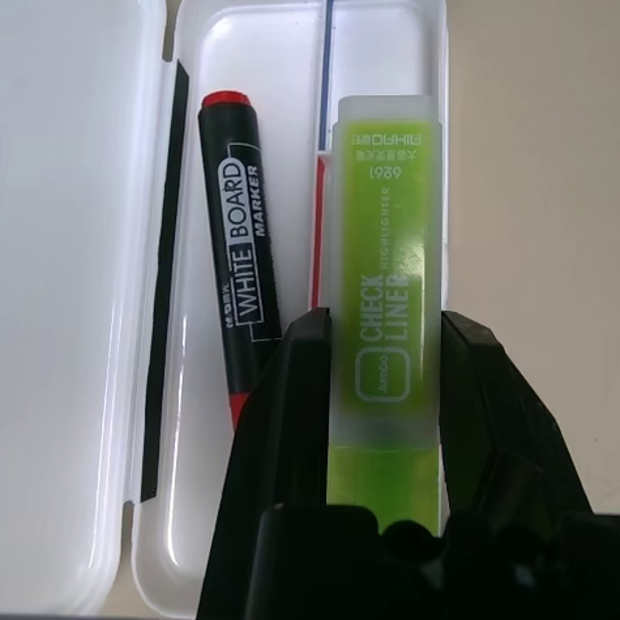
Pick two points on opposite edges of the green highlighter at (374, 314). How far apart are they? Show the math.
Physical span ≈ 2.3 cm
Opposite edges: (331, 314), (440, 315)
Span in pixels = √((440 - 331)² + (315 - 314)²) = 109 px
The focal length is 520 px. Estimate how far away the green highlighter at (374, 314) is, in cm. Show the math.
Distance from the camera = focal length · physical span / span in pixels = 520 · 2.3 / 109 = 11.0 cm
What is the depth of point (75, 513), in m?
0.14
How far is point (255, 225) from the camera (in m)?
0.15
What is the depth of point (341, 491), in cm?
10.8
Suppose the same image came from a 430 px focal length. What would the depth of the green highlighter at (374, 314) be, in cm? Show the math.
Distance from the camera = focal length · physical span / span in pixels = 430 · 2.3 / 109 = 9.1 cm
